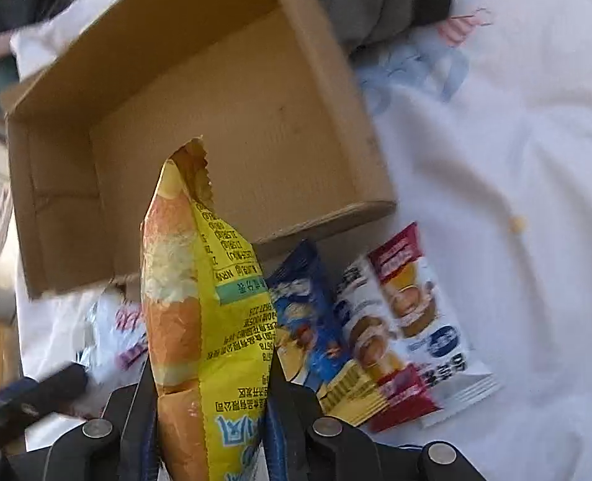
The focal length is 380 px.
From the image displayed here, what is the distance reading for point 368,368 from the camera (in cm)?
18.8

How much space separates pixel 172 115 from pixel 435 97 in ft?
0.714

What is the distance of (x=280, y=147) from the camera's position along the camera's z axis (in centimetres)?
27.4

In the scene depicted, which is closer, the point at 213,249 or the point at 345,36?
the point at 213,249

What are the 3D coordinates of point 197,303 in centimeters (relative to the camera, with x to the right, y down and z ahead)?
(-2.3, 1.4, 8.5)

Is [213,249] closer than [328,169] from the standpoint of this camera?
Yes

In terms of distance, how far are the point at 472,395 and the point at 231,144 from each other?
24.0 cm

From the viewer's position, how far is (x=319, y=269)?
8.82 inches

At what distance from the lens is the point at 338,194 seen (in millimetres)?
254

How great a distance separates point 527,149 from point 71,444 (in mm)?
251

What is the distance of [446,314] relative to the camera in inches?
7.37

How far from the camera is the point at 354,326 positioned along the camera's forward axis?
206 millimetres

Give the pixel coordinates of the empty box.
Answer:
[210, 137]

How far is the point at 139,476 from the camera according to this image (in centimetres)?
6.2

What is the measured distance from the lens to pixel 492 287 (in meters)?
0.191

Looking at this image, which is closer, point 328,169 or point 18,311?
point 328,169

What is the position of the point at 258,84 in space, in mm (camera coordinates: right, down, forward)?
(-25, -121, 279)

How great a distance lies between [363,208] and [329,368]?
8.6 cm
